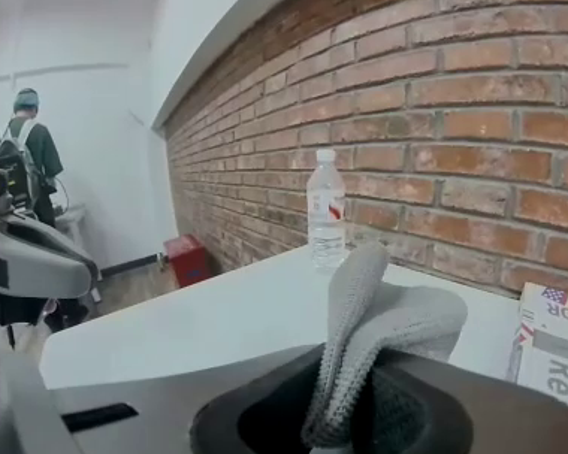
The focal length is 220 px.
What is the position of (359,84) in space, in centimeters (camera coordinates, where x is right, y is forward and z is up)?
(14.5, 40.9, 30.3)

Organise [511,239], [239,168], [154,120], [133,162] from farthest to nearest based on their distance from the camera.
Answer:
[133,162], [154,120], [239,168], [511,239]

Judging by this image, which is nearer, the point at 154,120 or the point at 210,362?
the point at 210,362

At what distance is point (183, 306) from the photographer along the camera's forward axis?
14.17 inches

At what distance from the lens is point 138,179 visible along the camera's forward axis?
235.6 cm

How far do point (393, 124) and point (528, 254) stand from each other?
0.327 metres

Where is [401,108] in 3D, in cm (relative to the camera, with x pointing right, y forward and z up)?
(20.5, 34.8, 22.3)

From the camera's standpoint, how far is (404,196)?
0.379 m

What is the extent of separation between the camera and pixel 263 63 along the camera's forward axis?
2.199 ft

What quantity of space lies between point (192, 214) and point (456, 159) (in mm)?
1787

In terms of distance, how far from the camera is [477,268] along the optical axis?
0.284m

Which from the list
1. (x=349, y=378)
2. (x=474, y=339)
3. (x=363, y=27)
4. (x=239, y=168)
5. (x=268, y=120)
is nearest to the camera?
(x=349, y=378)

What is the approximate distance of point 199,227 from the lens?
166.8cm

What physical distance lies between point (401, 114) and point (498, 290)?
36.1cm

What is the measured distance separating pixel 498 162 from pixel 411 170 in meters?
0.150

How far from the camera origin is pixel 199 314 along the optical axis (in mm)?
338

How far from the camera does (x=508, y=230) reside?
0.235 m

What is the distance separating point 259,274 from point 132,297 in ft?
6.895

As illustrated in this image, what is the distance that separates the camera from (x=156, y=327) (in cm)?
31.2

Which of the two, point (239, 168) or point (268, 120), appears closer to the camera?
point (268, 120)

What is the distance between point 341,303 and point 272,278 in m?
0.337

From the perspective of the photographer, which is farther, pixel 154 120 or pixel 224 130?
pixel 154 120

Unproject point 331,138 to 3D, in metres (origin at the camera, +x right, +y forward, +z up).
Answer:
(0.104, 0.501, 0.210)
